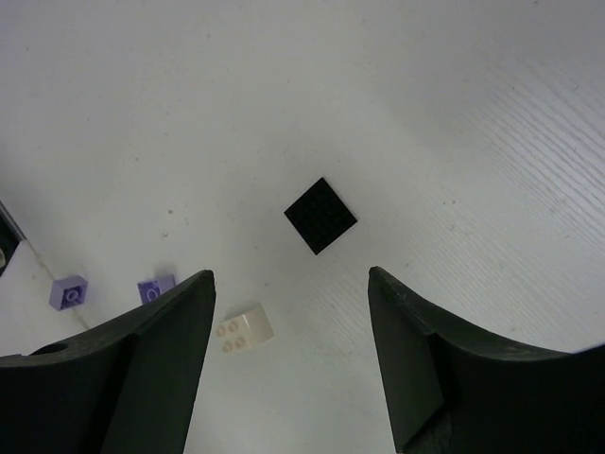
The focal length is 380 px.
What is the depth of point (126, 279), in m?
0.423
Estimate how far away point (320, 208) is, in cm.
31.7
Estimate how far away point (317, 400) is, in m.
0.342
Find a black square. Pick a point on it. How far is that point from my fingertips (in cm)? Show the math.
Where the fingertips would meet: pixel (291, 278), depth ≈ 14.9 cm
Black square: pixel (319, 217), depth ≈ 31.9 cm
Forward = object depth - fingertip depth = 31.9 - 14.9 = 17.0 cm
Right of the fingertips ≈ 1.8 cm
Down from the fingertips ≈ -3.0 cm
Total distance = √(forward² + right² + down²) = √(17.0² + 1.8² + (-3.0)²) = 17.4 cm
